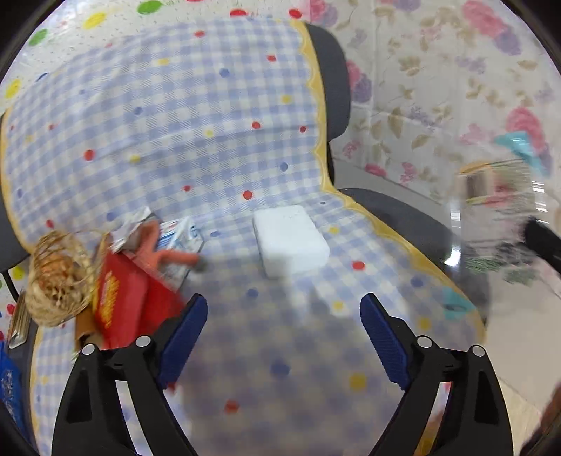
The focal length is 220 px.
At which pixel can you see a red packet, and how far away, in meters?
(123, 302), 0.125 meters

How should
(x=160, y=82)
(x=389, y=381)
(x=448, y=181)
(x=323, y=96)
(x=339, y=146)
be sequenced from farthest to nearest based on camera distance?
(x=339, y=146)
(x=448, y=181)
(x=323, y=96)
(x=160, y=82)
(x=389, y=381)

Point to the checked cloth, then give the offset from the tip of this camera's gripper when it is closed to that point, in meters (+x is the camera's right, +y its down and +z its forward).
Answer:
[175,116], offset (-0.144, -0.201, 0.102)

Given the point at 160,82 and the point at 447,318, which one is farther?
the point at 160,82

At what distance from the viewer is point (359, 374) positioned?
0.14 metres

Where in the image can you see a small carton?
(182, 246)

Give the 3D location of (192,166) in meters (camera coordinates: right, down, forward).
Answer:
(-0.130, -0.105, 0.281)

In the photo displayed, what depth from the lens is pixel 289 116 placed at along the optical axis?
0.31 meters

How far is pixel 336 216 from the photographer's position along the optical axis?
0.32 m

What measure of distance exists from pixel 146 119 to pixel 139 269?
8.21 inches

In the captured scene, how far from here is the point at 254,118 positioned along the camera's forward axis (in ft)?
0.94

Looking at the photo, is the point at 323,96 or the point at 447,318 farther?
the point at 323,96

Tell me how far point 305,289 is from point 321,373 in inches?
3.53

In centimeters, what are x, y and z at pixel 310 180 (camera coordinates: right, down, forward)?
(5.0, -10.6, 38.0)

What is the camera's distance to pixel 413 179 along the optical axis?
0.47 metres

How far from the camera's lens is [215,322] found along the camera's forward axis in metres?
0.18

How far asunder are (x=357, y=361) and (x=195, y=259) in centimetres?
16.7

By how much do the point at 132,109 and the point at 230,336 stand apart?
0.30m

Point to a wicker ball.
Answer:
(60,277)

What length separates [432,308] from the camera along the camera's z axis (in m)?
0.18

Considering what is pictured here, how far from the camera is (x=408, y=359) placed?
0.06 metres

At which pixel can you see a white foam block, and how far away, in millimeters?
[291, 242], 232 millimeters
